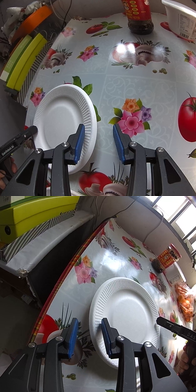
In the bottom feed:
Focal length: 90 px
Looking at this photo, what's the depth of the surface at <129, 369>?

4.3 cm

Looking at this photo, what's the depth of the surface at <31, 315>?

57.4 cm

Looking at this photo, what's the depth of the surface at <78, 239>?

36.1 cm

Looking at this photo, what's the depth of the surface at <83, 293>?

14.6 cm

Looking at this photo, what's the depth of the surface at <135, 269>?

24.3 cm

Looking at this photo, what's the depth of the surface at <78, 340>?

11.7 cm

